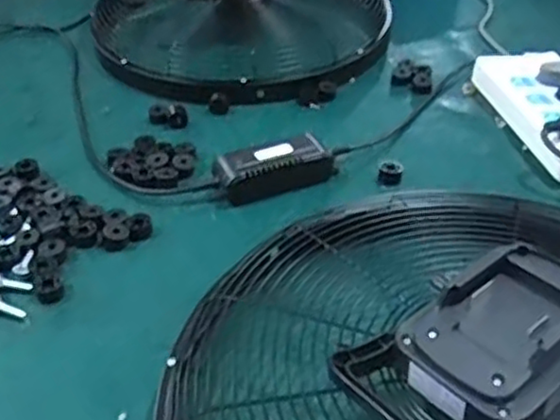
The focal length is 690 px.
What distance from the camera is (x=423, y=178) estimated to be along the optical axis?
2.478 feet

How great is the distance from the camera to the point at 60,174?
74.9 centimetres

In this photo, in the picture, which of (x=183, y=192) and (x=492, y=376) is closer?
(x=492, y=376)

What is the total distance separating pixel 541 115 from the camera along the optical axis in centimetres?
77.7

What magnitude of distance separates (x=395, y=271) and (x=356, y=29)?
0.60 m

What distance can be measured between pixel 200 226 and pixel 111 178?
0.429 feet

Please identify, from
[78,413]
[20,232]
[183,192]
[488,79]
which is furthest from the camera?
[488,79]

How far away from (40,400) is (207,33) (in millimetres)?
694

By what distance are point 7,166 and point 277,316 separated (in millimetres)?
414

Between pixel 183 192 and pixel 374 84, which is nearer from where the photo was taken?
pixel 183 192

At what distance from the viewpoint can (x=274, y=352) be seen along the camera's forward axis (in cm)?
49.0

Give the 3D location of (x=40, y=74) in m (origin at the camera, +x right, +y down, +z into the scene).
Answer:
(-0.346, -0.196, 0.971)

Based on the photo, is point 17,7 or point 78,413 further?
point 17,7

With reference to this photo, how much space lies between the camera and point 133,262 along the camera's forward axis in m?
0.63

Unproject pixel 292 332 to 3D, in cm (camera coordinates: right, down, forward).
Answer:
(0.9, 8.7, 49.0)

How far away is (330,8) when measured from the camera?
3.422ft

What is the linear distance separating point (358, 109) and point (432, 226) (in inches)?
13.74

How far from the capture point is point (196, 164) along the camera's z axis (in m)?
0.76

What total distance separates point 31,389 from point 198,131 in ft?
1.32

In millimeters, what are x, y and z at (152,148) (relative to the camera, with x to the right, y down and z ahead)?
(-146, -70, 781)

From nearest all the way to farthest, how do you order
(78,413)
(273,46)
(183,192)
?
(78,413)
(183,192)
(273,46)

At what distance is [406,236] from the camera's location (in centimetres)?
56.8

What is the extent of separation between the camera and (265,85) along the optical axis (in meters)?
0.89
